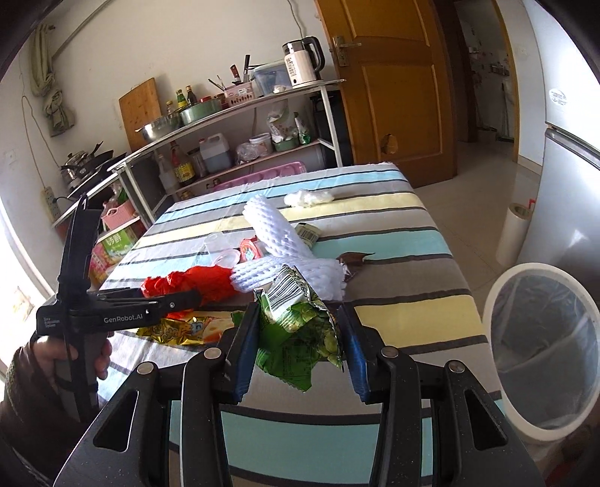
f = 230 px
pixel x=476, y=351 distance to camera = 5in
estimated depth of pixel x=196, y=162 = 47in
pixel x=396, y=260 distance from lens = 9in
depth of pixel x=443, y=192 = 48in
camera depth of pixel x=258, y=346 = 4in
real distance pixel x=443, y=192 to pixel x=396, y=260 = 53in
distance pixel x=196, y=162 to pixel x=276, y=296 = 53in
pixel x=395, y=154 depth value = 46in
